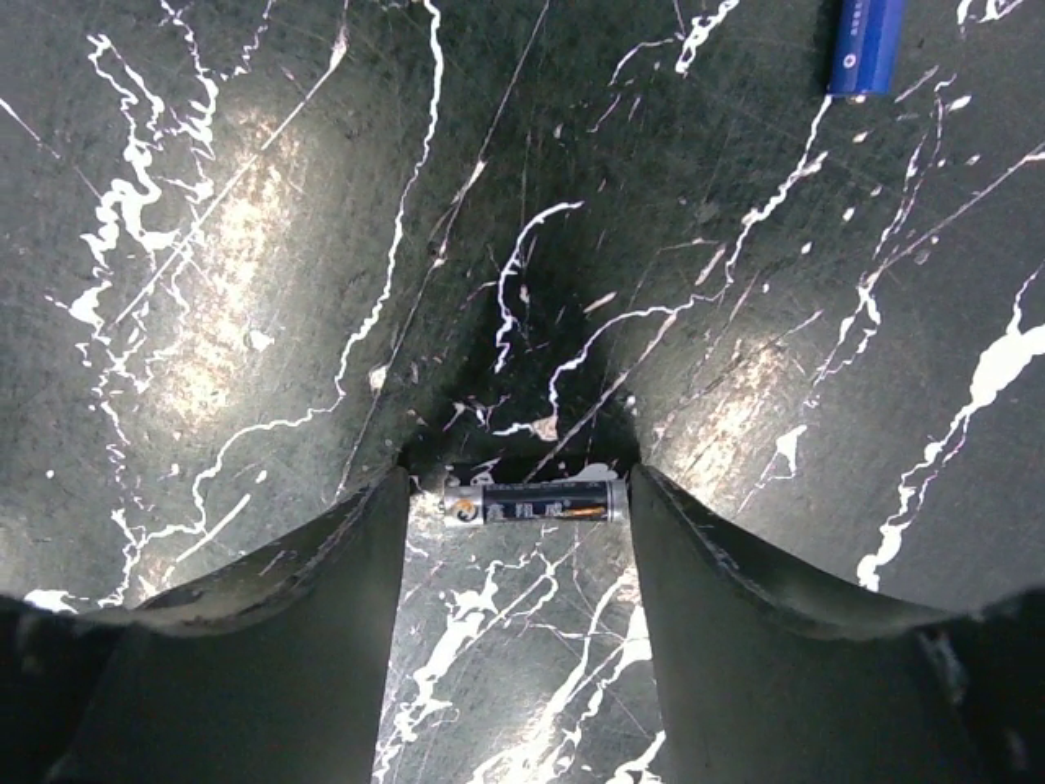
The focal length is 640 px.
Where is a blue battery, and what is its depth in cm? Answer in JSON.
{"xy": [869, 33], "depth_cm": 11.3}
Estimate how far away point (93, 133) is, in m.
0.124
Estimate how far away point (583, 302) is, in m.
0.138
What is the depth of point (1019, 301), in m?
0.139
